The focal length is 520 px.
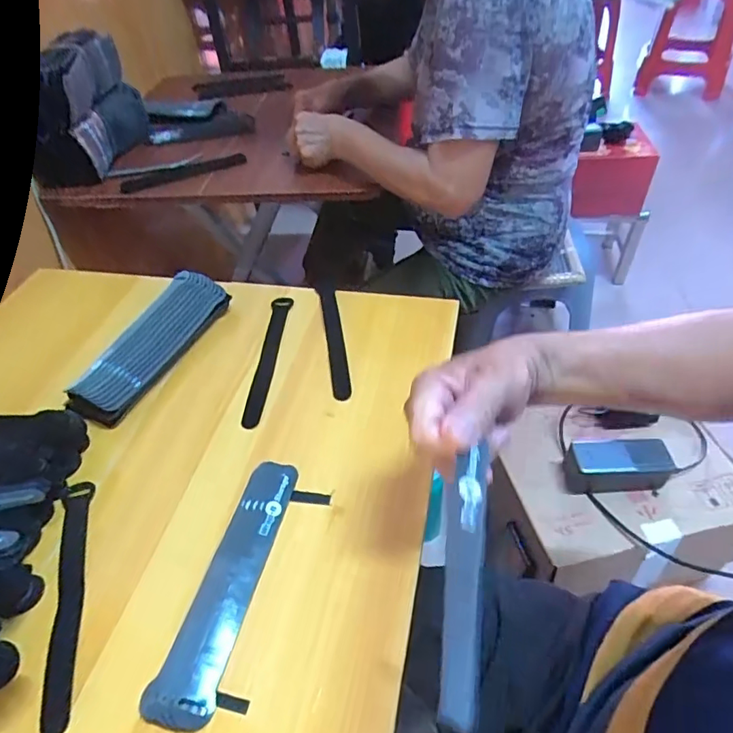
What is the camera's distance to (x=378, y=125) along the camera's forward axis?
0.973 meters

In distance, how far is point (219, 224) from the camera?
0.928m

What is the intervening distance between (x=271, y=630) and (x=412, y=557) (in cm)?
11.8

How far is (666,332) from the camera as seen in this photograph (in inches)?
15.14

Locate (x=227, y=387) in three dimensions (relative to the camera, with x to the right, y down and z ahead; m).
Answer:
(-0.151, 0.023, 0.563)

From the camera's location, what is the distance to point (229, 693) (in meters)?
0.350

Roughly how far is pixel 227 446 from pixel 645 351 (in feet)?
1.210

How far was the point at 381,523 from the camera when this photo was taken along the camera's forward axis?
0.430m

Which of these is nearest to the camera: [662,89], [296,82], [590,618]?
[590,618]

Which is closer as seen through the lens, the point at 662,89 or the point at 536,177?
the point at 536,177

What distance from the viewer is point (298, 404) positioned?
0.519 m

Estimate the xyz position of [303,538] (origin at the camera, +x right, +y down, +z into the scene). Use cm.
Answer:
(-5.1, 14.0, 42.3)

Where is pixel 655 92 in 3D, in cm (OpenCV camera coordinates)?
(128.3, -122.0, 230.8)

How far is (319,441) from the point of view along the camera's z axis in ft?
1.600

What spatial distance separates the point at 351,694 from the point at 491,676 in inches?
4.64

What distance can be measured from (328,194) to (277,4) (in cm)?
138.6

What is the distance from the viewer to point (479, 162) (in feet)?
2.172

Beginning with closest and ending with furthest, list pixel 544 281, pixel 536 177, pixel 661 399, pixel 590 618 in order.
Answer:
pixel 661 399 < pixel 590 618 < pixel 536 177 < pixel 544 281

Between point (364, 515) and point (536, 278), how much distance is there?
0.592 m

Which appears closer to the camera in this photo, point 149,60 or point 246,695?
point 246,695

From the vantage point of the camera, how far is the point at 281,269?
1676mm

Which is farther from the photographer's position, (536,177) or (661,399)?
(536,177)

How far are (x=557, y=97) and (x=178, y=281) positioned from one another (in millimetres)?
542
